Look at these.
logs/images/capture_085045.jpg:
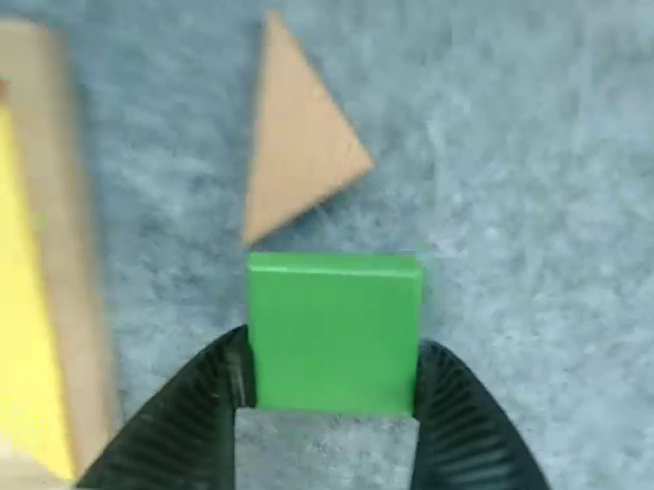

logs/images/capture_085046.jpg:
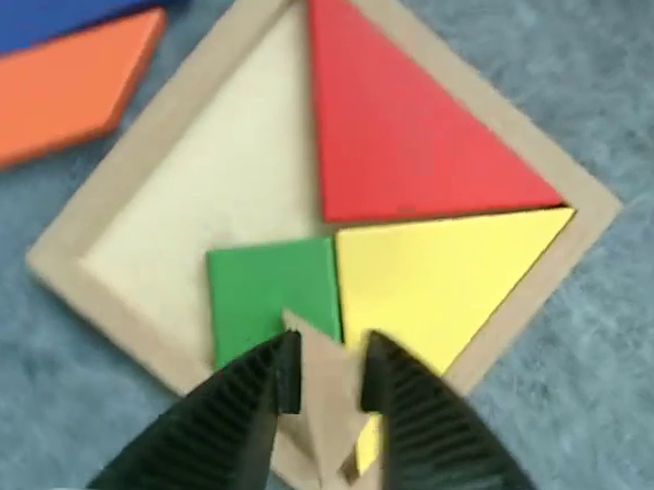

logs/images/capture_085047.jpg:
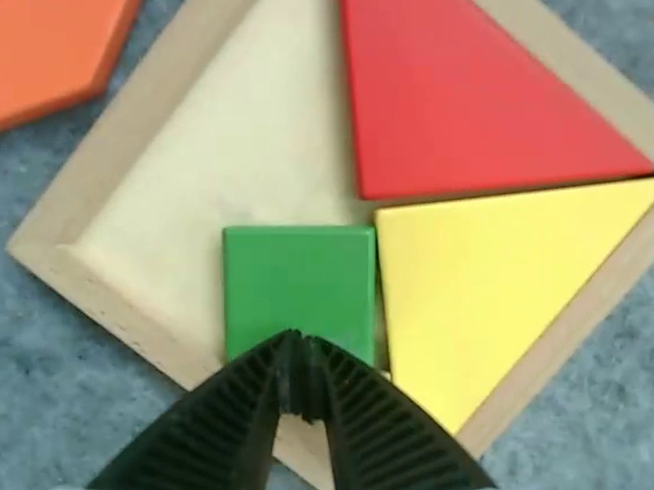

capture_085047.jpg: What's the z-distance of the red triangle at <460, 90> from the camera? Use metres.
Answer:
0.115 m
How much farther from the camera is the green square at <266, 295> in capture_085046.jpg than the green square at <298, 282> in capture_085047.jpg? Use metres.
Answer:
0.023 m
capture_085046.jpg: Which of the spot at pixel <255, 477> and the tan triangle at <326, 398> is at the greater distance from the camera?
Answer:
The tan triangle at <326, 398>
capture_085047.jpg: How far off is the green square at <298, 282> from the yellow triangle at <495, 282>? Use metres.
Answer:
0.045 m
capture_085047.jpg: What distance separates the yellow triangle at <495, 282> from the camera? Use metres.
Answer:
0.119 m
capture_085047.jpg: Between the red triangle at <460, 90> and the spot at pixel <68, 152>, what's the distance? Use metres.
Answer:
0.092 m
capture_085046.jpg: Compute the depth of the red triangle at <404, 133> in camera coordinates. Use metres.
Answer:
0.143 m
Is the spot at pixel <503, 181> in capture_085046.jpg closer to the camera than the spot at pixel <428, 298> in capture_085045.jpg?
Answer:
No
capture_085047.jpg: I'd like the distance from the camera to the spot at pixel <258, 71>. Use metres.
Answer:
0.120 m
